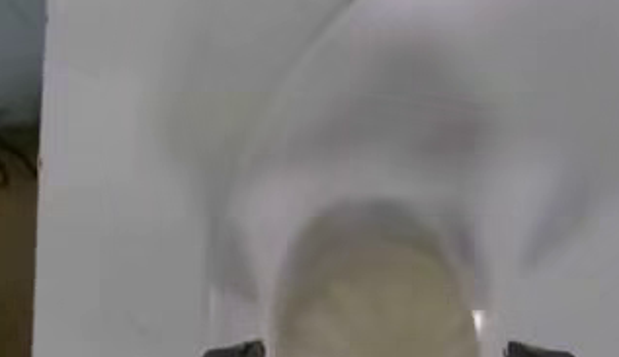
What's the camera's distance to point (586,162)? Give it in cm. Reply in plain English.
It's roughly 26.2 cm from the lens.
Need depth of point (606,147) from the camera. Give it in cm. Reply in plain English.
The depth is 26.2 cm.
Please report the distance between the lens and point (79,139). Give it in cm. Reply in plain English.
Around 27.8 cm.
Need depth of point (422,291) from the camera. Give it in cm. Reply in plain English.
I'd estimate 26.0 cm.
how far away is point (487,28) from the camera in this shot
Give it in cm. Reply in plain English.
Point (487,28) sits about 25.6 cm away.
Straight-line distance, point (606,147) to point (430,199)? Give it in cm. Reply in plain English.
Roughly 7.8 cm in a straight line.
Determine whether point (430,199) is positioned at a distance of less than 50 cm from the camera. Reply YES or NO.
YES.
